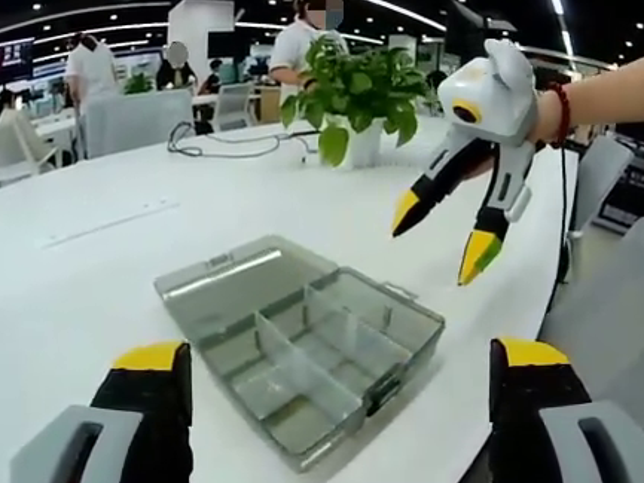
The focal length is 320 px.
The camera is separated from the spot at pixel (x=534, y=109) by 0.203 metres.
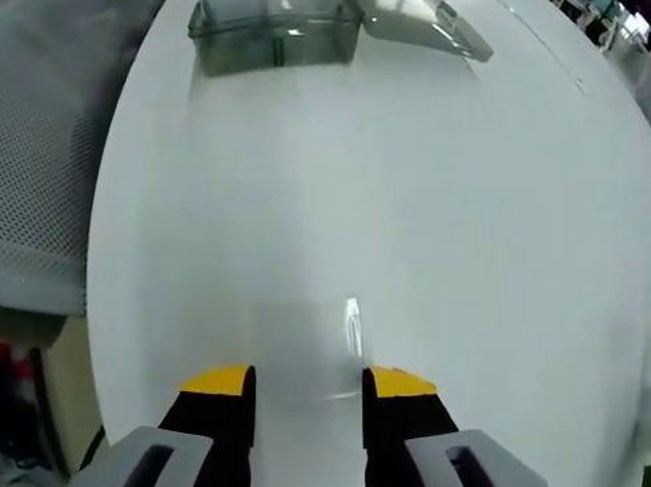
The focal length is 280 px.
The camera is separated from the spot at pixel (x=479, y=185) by 0.157 metres.
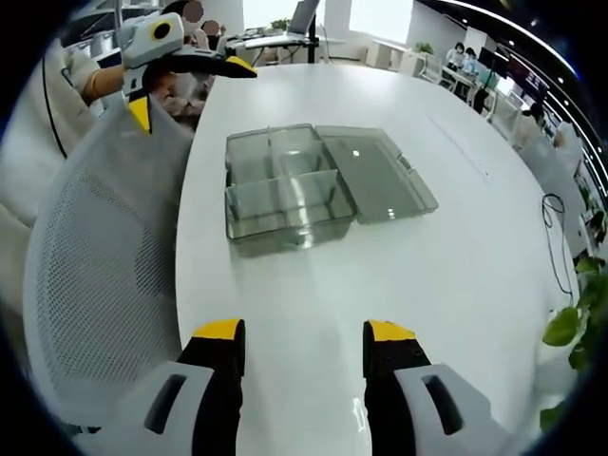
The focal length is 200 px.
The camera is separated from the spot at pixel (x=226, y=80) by 0.499 metres.
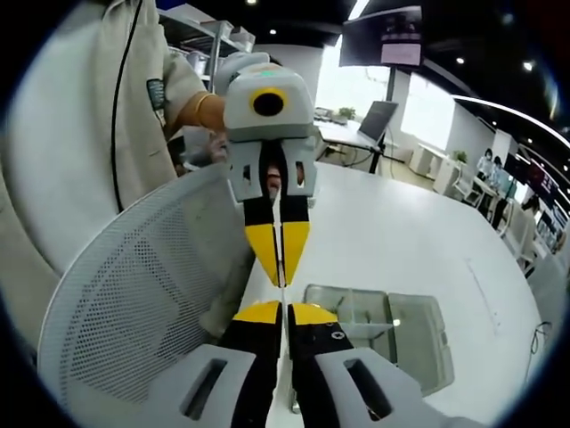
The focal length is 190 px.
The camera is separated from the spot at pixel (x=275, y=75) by 0.105 metres.
